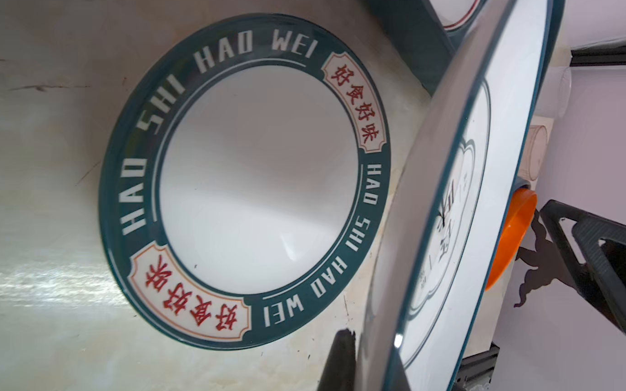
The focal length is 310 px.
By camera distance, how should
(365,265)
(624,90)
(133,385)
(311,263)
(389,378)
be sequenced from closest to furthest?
(389,378), (133,385), (311,263), (365,265), (624,90)

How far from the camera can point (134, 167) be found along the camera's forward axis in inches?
6.13

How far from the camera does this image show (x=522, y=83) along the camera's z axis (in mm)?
143

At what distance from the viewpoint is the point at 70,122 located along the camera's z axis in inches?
6.28

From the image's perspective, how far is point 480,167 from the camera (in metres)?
0.15

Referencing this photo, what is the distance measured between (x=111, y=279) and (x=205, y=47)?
0.418 ft

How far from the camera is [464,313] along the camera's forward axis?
0.620ft

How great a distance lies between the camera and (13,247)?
16.0cm

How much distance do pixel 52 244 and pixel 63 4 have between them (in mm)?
103

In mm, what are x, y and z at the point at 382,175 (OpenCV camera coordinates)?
(64, -18, 268)

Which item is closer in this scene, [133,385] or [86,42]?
[86,42]

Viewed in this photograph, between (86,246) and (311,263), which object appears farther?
(311,263)

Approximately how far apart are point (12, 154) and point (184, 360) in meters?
0.15

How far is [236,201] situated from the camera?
20.8cm

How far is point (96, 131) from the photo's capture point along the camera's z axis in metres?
0.17

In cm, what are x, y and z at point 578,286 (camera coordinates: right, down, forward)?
(21.9, 7.0, 22.6)

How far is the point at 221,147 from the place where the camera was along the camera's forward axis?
0.639ft

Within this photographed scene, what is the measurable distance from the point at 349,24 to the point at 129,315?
9.44 inches

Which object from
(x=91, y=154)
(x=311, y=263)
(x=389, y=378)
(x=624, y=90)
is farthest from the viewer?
(x=624, y=90)

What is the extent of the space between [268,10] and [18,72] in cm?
12.7

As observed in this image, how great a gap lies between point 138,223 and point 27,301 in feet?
0.19

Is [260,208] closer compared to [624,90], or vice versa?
[260,208]

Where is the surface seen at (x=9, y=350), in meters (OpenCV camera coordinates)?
(-0.138, 0.066, 0.170)
